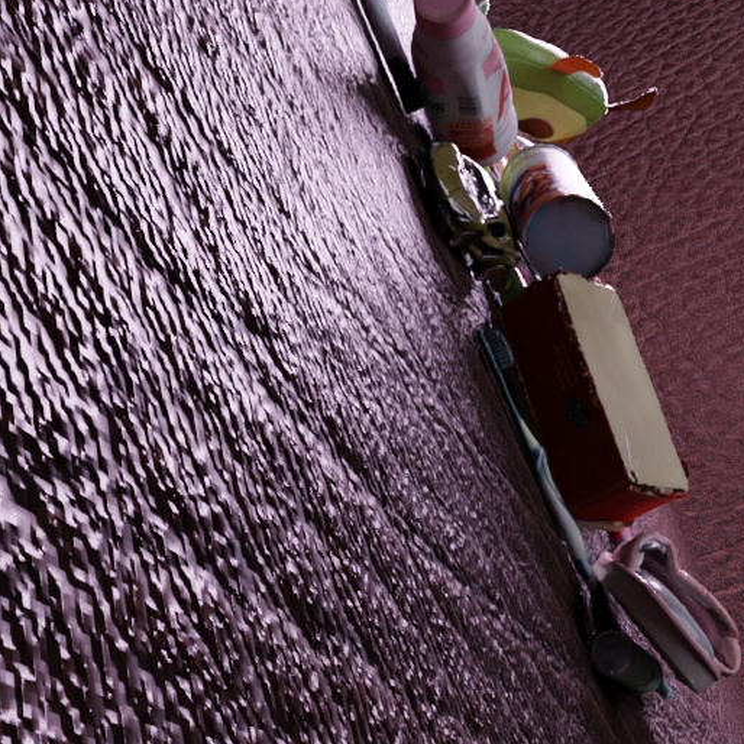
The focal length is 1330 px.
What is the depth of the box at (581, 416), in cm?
91.5
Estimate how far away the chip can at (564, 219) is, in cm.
105.2
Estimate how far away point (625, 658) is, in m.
0.85
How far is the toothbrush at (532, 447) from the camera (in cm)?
83.9
